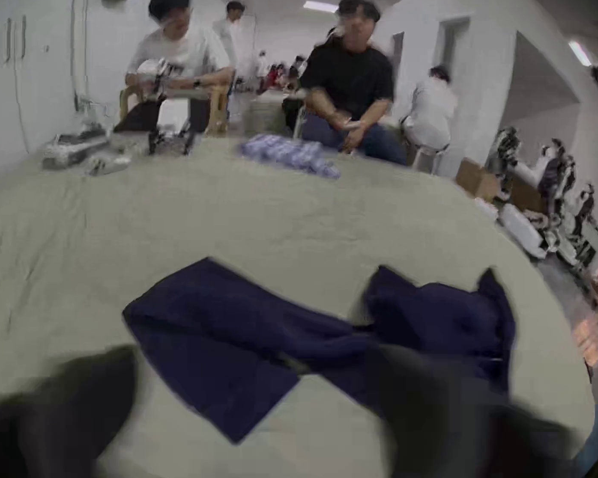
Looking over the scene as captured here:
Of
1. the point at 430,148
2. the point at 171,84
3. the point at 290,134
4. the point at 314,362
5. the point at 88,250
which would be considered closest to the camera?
the point at 314,362

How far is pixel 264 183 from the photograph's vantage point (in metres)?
0.592

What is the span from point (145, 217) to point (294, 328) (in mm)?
343

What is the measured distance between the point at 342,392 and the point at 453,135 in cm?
320.5

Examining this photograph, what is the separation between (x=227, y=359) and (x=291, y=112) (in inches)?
89.46

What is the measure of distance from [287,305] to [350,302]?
101mm

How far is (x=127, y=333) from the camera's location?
21.7 cm

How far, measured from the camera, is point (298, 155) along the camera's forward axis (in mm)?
743

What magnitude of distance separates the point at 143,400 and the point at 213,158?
25.90 inches

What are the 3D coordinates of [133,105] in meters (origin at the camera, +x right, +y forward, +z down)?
(-0.863, 0.972, -0.745)

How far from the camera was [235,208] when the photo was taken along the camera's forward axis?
474 millimetres

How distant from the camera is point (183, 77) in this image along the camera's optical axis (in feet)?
3.175

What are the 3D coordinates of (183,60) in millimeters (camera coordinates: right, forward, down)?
(-549, 929, -934)

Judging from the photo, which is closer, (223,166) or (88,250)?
(88,250)

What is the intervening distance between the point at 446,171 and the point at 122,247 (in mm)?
3224

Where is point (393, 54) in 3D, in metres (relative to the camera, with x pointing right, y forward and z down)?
(2.221, 4.092, -3.920)

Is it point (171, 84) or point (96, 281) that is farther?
point (171, 84)

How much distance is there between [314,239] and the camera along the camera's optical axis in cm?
44.2

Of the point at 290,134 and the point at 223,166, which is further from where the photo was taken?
the point at 290,134

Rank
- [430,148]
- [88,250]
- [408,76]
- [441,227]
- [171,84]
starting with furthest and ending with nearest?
[408,76] > [430,148] > [171,84] > [441,227] > [88,250]

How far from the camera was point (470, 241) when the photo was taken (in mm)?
585

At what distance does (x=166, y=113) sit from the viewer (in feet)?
2.145

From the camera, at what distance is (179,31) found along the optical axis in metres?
0.832
